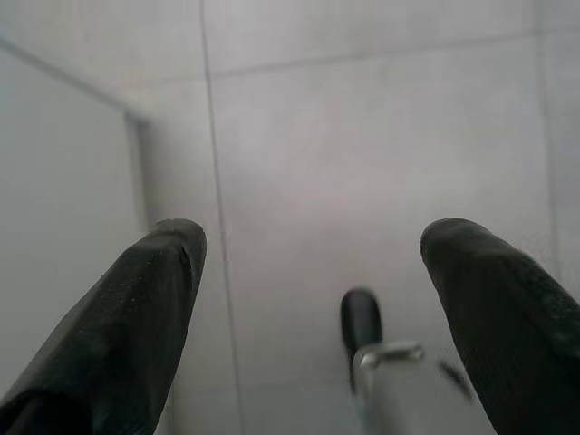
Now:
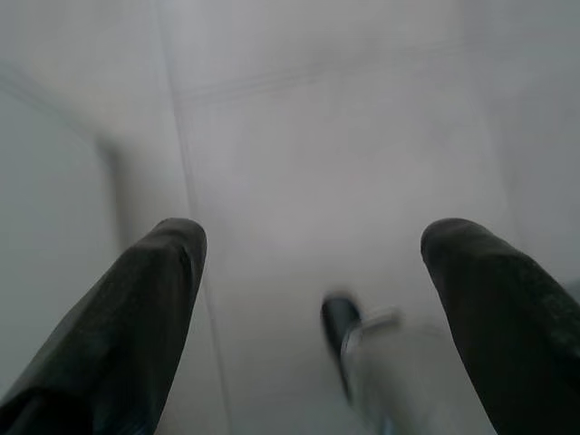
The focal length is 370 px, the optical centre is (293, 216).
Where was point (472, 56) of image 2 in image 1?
[538, 51]
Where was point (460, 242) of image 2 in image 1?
on the gripper
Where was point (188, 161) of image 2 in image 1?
[216, 140]
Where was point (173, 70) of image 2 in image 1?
[209, 39]
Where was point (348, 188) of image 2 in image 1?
[378, 185]
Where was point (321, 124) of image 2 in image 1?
[358, 114]
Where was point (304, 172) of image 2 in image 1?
[334, 164]
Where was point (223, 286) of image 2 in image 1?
[241, 268]
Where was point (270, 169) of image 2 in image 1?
[299, 156]
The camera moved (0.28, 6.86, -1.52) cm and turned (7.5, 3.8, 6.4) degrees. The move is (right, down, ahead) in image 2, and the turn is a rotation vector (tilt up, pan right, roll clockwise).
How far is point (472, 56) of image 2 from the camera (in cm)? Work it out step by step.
Match in image 1: (538, 51)
Lens distortion: small
Corrected for the turn = (538, 51) rotated by (-7.5, -3.8, -6.4) degrees = (478, 89)
Parallax in y = 89 - 56 = 33 px
Pixels from centre = 89 - 216 = -127 px
Depth = (focal length * move down - pixels from centre * move ahead) / parallax = (370 * 6.86 - (-127) * (-1.52)) / 33 = (2538.2 - 193.04) / 33 = 2345.16 / 33 = 71.1 cm
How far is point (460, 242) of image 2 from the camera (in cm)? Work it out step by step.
Match in image 1: it moves with the camera, so can't triangulate
Depth ~ 8.6 cm
